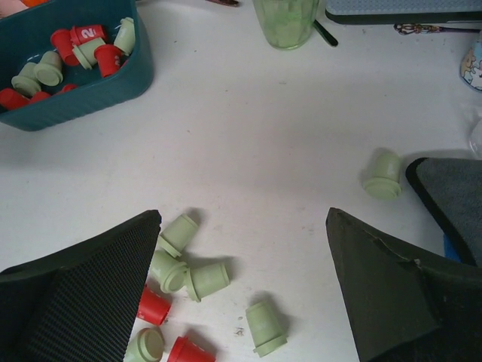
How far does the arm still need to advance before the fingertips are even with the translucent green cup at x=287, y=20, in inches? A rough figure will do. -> 11 in ahead.
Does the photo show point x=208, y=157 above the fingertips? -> Yes.
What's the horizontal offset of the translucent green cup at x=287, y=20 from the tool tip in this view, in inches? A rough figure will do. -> That's 2 in right.
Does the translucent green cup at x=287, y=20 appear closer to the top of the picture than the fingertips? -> Yes.
